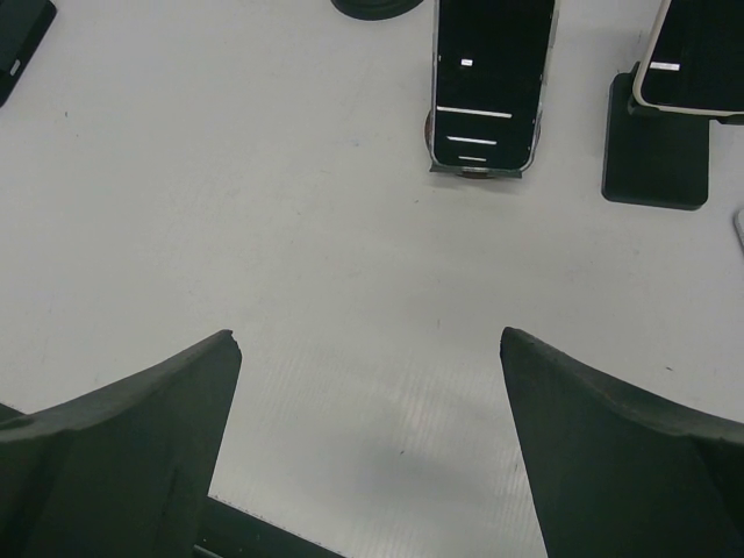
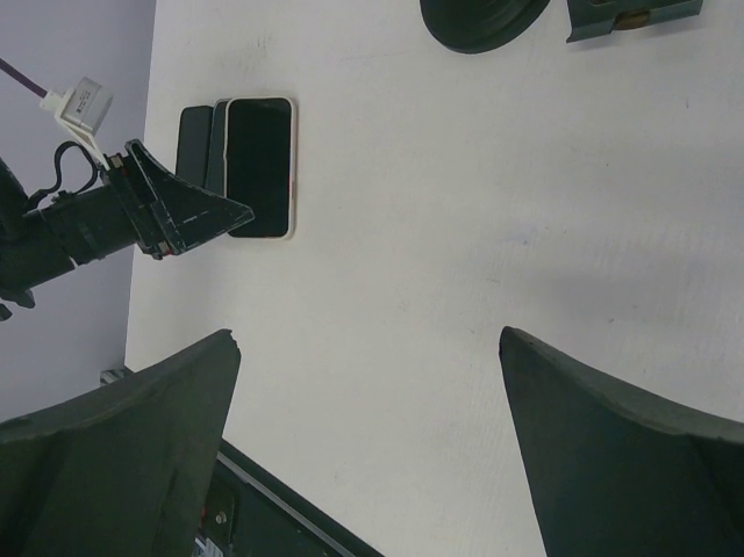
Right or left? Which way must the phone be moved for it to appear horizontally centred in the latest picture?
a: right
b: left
a
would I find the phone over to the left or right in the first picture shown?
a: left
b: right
b
